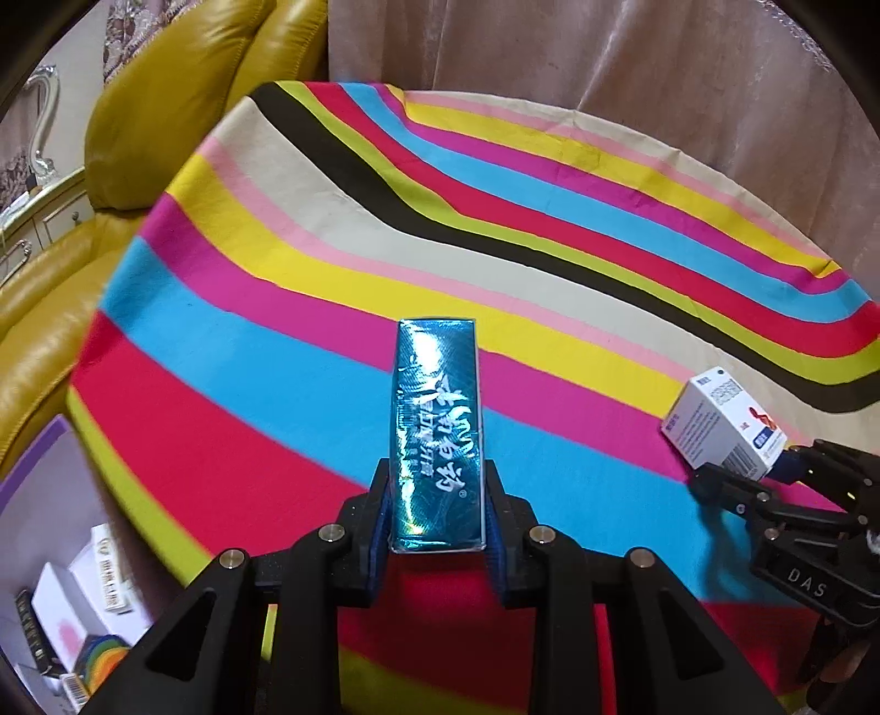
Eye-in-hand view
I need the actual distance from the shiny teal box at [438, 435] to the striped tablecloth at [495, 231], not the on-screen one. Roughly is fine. approx 29 cm
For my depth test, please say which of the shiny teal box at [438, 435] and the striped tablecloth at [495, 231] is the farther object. That's the striped tablecloth.
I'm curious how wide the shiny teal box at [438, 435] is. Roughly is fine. Best guess: 3 cm.
